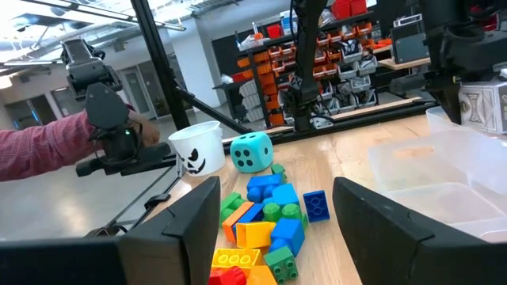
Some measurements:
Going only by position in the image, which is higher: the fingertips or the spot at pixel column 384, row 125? The spot at pixel column 384, row 125
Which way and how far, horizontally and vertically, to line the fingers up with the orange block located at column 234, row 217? Left: 1.8 inches, then down: 7.5 inches
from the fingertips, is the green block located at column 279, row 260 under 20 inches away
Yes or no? Yes
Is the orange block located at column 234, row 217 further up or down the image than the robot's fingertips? Down
